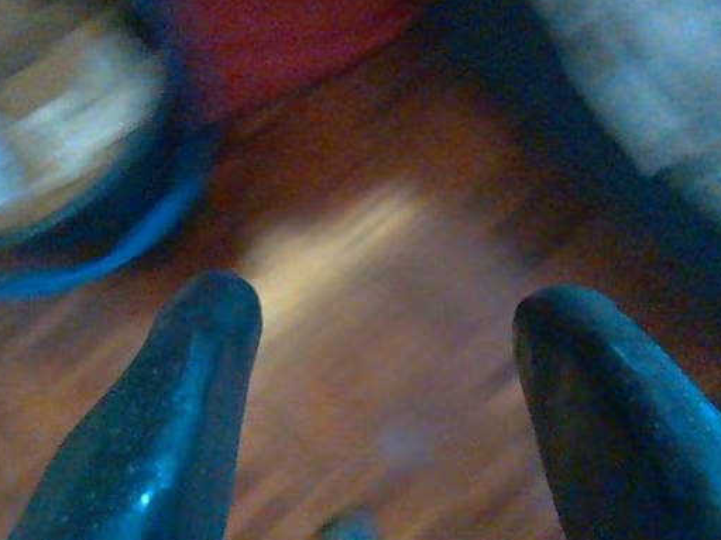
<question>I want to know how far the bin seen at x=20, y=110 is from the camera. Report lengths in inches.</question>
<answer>21.5 in</answer>
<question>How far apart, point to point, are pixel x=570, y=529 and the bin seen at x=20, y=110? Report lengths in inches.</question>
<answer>24.4 in</answer>
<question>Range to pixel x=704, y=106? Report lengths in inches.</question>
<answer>17.5 in</answer>
